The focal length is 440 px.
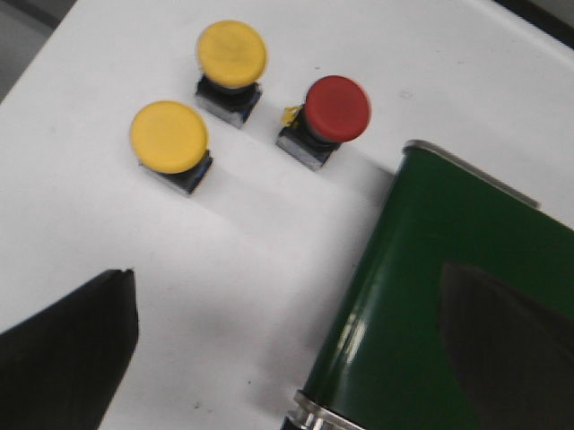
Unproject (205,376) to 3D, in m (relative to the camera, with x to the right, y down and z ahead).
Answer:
(-0.051, 0.111, 0.276)

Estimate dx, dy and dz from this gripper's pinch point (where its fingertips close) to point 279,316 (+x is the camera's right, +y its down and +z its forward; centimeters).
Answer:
(-0.5, 4.5, 17.3)

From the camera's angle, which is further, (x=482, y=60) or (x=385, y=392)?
(x=482, y=60)

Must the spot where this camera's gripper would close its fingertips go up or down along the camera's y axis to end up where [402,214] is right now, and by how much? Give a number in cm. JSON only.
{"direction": "up", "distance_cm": 2.3}

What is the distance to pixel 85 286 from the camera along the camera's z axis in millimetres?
98

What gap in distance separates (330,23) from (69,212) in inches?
8.92

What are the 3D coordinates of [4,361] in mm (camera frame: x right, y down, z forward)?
(-44, 26, 69)

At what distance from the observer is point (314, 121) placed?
0.24 meters

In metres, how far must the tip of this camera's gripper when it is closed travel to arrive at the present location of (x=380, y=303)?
0.13

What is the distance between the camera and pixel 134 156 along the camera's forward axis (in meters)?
0.29

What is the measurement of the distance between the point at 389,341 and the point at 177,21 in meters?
0.25

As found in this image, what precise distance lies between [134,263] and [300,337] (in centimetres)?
11.6

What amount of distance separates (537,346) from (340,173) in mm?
244

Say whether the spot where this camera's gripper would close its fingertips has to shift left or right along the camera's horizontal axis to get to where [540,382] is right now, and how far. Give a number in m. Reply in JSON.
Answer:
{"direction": "right", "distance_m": 0.042}

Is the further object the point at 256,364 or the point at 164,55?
the point at 164,55

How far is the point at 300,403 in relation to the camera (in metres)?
0.22

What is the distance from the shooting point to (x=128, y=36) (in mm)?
305

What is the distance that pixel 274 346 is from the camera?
286mm

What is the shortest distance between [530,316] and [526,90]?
0.33m

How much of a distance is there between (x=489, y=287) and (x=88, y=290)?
3.47 inches

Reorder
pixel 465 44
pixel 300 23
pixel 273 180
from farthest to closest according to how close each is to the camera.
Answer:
1. pixel 465 44
2. pixel 300 23
3. pixel 273 180

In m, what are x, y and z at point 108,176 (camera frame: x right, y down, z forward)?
(-0.116, -0.013, 0.286)

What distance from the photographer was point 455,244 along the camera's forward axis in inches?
9.74

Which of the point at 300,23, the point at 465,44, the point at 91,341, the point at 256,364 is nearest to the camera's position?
the point at 91,341

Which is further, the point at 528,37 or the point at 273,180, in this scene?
the point at 528,37

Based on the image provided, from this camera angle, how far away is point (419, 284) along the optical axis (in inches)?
9.44

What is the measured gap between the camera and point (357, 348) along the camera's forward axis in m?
0.23
